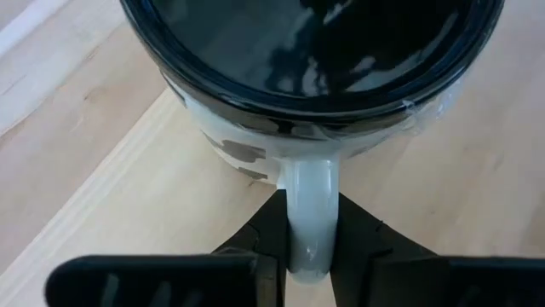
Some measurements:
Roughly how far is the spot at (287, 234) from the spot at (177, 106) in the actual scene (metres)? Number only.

0.123

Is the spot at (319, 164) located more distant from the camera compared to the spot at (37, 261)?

no

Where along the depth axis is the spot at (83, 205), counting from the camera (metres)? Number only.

0.150

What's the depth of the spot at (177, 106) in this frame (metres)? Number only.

0.168

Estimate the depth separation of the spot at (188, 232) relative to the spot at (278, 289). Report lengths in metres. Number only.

0.097

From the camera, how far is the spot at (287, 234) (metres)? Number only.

0.077

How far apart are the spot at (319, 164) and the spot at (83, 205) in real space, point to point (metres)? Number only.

0.139

